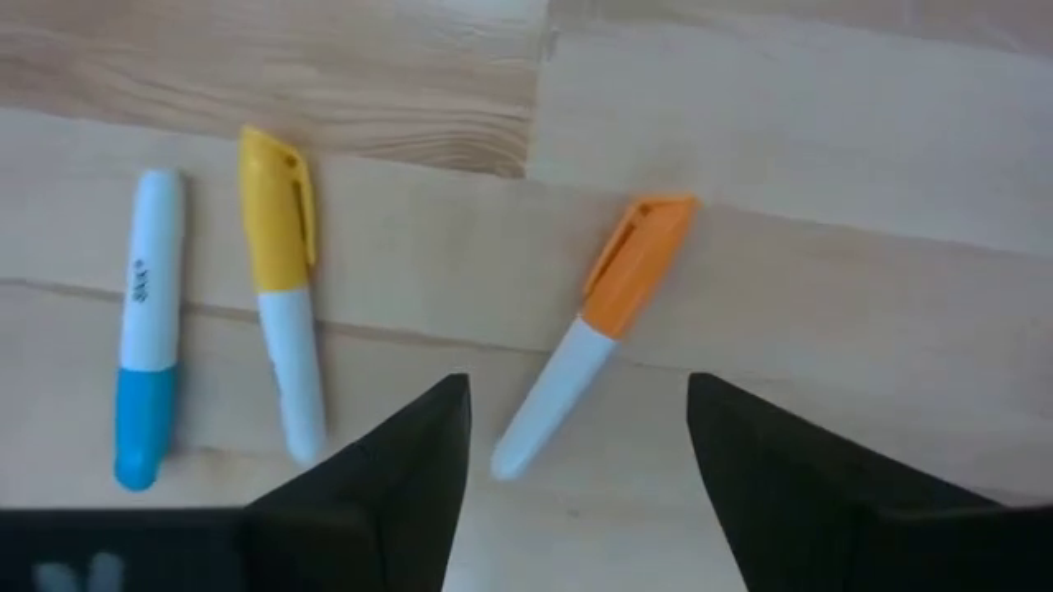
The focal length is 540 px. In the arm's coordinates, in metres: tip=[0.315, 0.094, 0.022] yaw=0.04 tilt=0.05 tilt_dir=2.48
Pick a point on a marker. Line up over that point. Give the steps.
Marker: pixel (642, 247)
Going straight down, the gripper lands at: (575, 342)
Error right in the picture ≈ 0.015 m
Error up in the picture ≈ 0.023 m
Picture right, in the arm's axes = (cos(yaw), sin(yaw)) = (cos(0.04), sin(0.04)) = (0.999, 0.040)
Picture up, in the arm's axes = (-sin(yaw), cos(yaw)) = (-0.040, 0.999)
Move = error right · picture right + error up · picture up = 0.015 · (0.999, 0.040) + 0.023 · (-0.040, 0.999) = (0.014, 0.024) m
New position = tip + move = (0.315, 0.094) + (0.014, 0.024) = (0.329, 0.118) m
Distance to move = √(0.014² + 0.024²) = 0.028 m
Lined up before moving (within 0.02 m)? 0.028 ≥ 0.02, so no
